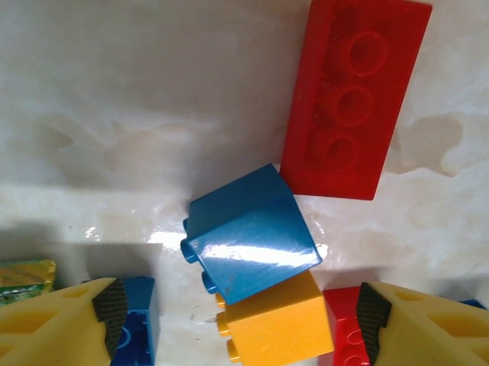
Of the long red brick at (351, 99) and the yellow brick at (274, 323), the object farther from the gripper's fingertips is the long red brick.
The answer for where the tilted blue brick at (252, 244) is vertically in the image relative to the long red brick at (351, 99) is down.
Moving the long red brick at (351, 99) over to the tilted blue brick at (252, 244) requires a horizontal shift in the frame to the left.
